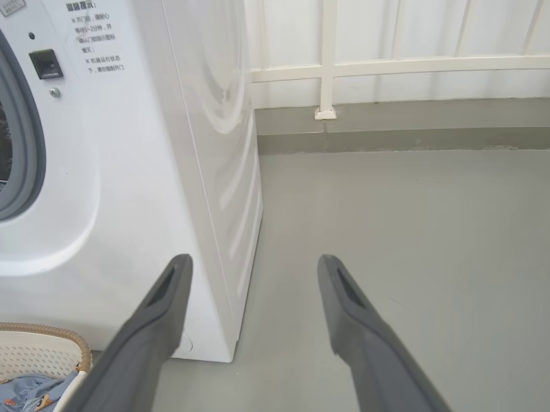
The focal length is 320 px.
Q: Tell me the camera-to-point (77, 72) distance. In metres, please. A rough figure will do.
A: The depth of point (77, 72) is 0.22 m.
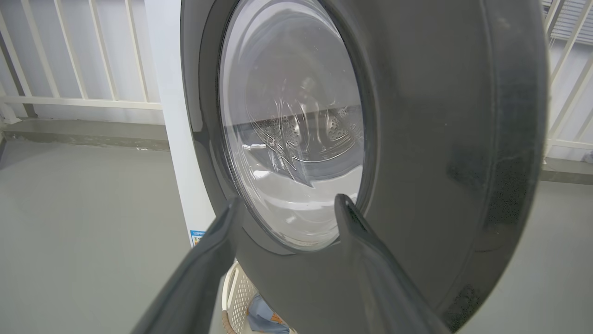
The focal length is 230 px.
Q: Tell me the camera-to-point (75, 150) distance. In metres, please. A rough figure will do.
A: The depth of point (75, 150) is 1.19 m.
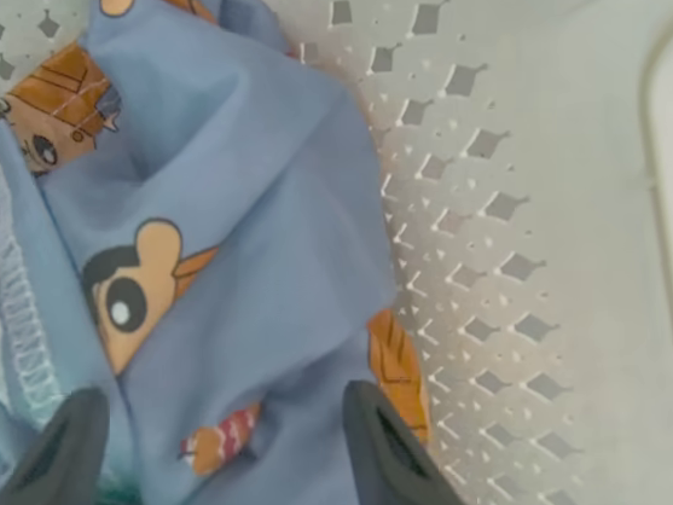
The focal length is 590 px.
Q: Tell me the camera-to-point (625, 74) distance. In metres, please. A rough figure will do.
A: The depth of point (625, 74) is 0.09 m.
